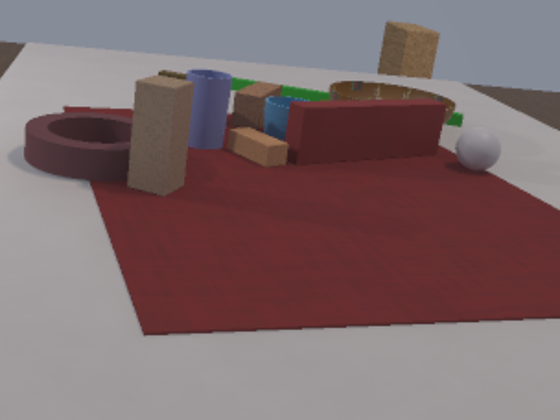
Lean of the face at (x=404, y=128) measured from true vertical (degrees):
0
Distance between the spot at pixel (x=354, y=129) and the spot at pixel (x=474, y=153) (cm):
11
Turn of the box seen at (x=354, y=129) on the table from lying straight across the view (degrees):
35
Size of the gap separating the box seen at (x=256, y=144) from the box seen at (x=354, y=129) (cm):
1
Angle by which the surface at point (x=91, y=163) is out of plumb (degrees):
0
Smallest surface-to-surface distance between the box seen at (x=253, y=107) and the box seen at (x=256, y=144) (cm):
7
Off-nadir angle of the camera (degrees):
70
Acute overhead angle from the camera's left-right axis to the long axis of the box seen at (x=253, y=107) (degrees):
74
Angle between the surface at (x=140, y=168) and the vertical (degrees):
0
